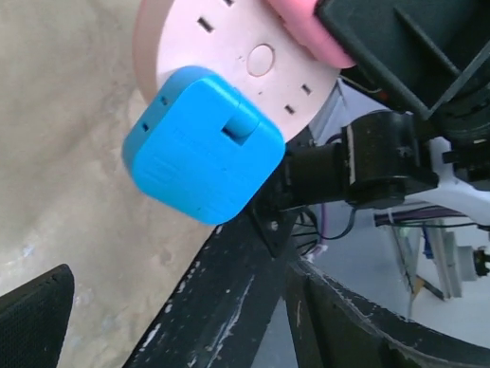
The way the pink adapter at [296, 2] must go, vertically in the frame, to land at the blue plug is down.
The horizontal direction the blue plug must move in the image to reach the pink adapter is right.
